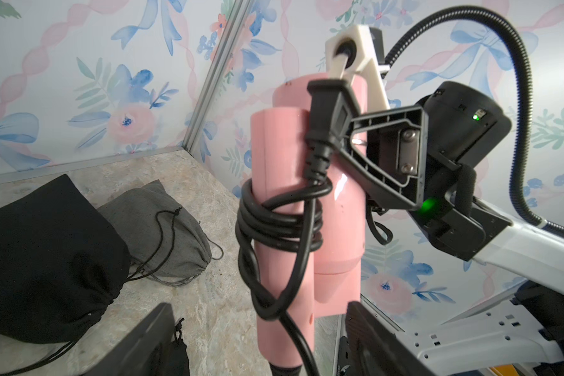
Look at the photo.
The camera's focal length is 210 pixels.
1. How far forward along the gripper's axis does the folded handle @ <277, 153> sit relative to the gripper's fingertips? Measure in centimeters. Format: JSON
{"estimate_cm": 3.4}
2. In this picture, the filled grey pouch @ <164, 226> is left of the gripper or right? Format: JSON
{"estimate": "left"}
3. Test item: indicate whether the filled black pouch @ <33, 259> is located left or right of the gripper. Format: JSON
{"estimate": "left"}
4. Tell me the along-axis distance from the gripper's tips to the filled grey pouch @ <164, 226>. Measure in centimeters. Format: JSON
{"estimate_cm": 28.0}
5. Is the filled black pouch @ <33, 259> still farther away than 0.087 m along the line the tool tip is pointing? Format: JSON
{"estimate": true}
